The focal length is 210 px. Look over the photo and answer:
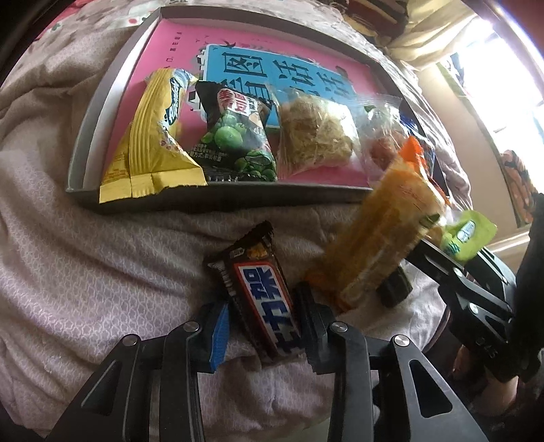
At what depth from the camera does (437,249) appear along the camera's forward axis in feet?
0.33

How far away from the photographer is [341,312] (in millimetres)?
114

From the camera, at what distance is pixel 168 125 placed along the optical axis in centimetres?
6.7

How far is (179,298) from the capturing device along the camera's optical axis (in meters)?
0.09

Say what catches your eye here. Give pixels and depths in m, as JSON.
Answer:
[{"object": "green pea packet", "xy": [238, 136], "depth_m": 0.087}, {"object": "grey tray", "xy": [238, 194], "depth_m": 0.087}, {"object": "yellow packet", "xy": [153, 136], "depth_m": 0.062}, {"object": "brown chocolate bar", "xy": [258, 292], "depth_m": 0.093}]

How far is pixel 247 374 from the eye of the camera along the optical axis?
0.276ft

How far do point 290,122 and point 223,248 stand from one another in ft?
0.25

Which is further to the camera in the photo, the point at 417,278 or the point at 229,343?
the point at 417,278

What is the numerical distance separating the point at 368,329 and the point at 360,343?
0.07 metres

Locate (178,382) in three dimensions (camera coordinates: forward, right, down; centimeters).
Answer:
(4.8, -2.7, 4.5)

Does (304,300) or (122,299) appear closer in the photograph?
(122,299)

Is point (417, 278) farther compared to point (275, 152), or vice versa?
point (417, 278)

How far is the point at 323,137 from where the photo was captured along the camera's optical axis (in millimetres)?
109

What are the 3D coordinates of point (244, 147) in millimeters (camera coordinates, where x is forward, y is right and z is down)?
(89, -10, -39)

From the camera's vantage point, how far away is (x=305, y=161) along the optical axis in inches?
4.43

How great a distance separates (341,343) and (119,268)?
3.70 inches

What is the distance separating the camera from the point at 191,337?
0.224 feet

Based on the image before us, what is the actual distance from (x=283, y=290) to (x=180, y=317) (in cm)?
5.0
